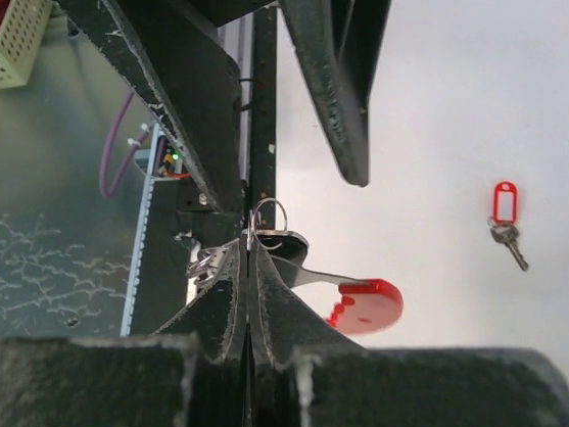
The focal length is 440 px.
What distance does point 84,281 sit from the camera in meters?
0.49

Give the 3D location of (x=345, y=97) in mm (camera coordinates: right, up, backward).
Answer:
(17, 32, -122)

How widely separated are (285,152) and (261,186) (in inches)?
2.16

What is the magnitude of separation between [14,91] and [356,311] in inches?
26.71

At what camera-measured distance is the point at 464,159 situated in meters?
0.52

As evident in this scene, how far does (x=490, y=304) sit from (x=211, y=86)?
1.288 feet

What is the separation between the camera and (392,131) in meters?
0.55

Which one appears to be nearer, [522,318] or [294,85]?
[522,318]

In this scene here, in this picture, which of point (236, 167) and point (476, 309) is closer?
point (236, 167)

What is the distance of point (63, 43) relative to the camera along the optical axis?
0.68 m

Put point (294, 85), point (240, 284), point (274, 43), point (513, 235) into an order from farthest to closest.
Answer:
point (274, 43) → point (294, 85) → point (513, 235) → point (240, 284)

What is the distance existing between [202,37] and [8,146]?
0.57 meters

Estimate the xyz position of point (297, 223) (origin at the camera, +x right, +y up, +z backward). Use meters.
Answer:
(0.014, -0.011, -0.507)

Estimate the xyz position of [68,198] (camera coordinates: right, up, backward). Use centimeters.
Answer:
(-27.5, 1.9, -54.2)

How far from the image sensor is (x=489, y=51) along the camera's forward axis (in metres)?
0.59

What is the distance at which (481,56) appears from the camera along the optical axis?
58.4cm

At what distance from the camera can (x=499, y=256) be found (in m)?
0.47

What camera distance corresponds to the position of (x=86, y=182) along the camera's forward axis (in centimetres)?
55.2

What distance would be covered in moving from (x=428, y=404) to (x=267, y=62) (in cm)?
63.2

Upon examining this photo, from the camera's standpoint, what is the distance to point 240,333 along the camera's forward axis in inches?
3.11

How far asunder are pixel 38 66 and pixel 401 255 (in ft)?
2.00

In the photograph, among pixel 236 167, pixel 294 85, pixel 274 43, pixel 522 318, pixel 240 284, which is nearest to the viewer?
pixel 240 284

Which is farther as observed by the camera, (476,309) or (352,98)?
(476,309)
